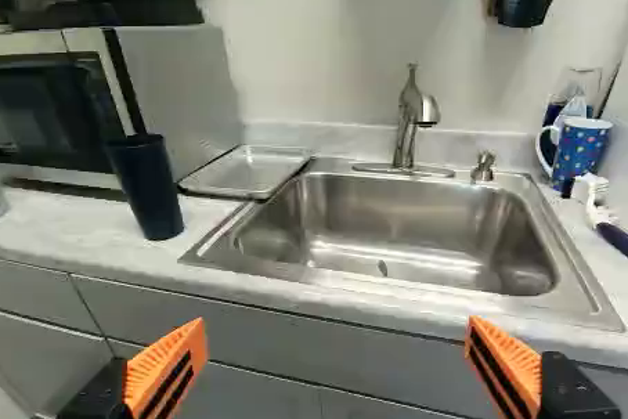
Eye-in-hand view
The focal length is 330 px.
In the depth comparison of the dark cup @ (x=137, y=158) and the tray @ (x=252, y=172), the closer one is the dark cup.
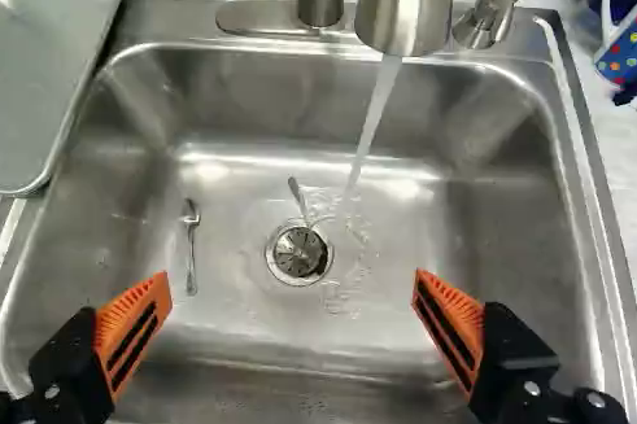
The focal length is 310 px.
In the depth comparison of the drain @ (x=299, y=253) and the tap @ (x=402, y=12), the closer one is the tap.
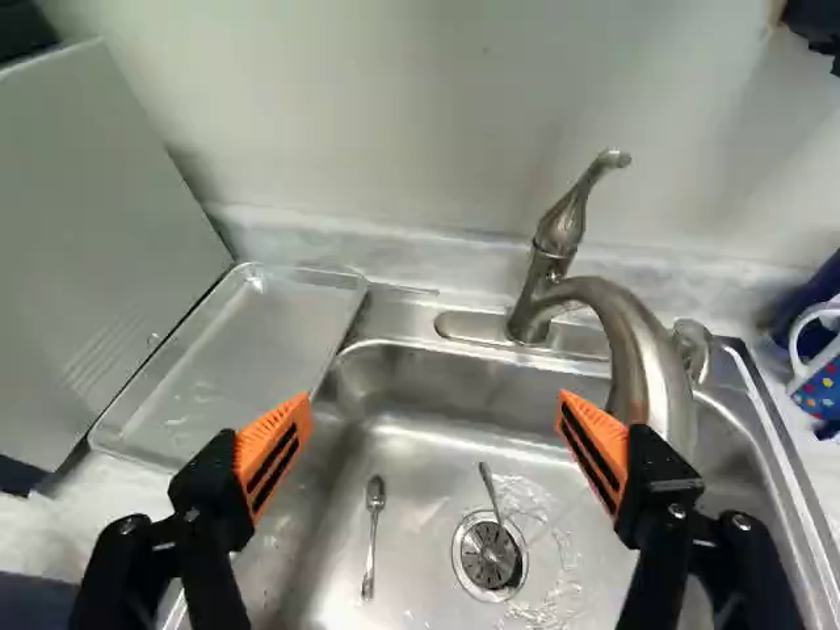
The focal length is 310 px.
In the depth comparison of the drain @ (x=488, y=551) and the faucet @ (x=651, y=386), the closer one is the faucet.
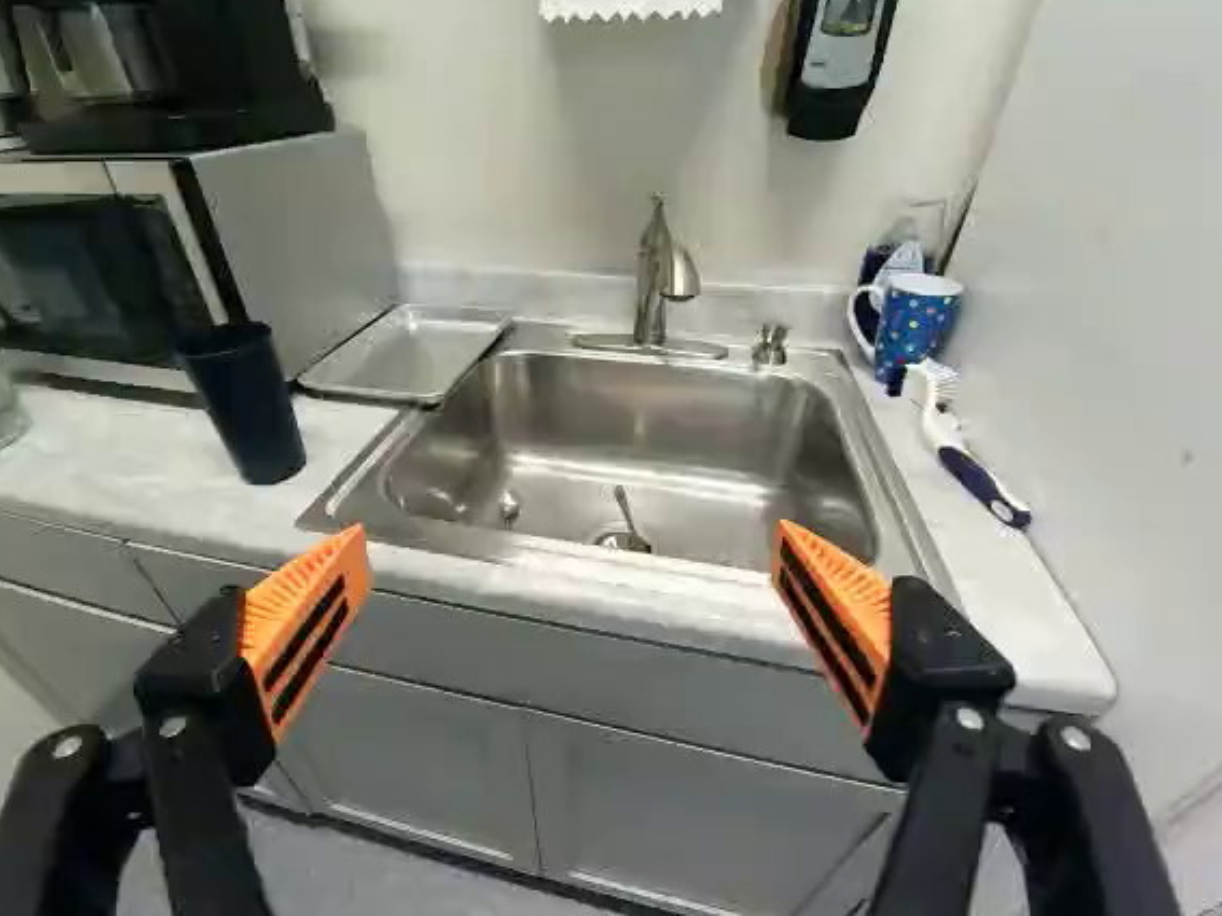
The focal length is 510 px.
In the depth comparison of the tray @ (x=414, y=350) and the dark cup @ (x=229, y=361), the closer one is the dark cup.
